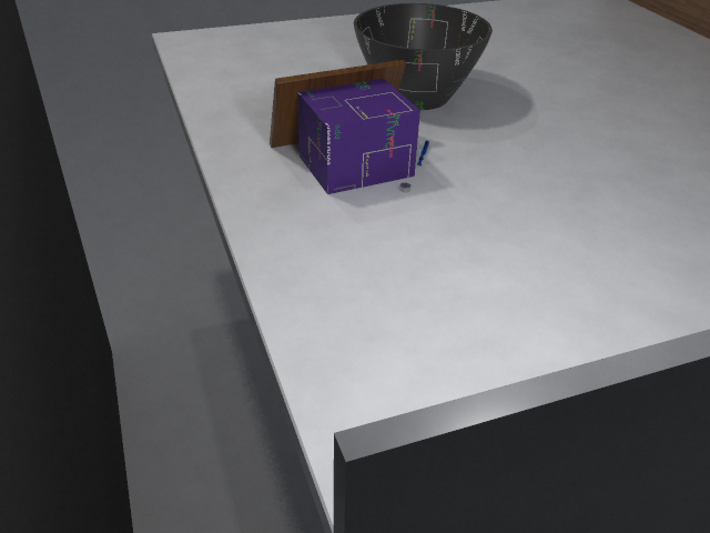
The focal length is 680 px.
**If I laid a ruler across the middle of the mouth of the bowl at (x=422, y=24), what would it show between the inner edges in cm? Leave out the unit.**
19.6

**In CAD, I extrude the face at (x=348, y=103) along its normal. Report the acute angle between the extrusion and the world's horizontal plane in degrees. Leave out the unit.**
90

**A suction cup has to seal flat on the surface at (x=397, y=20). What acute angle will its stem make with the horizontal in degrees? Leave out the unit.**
20

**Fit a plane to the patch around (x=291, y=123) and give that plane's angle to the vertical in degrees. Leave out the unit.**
21

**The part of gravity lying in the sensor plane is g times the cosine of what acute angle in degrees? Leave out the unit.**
38

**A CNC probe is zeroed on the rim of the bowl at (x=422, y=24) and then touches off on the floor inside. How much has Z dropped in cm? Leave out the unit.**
11.0

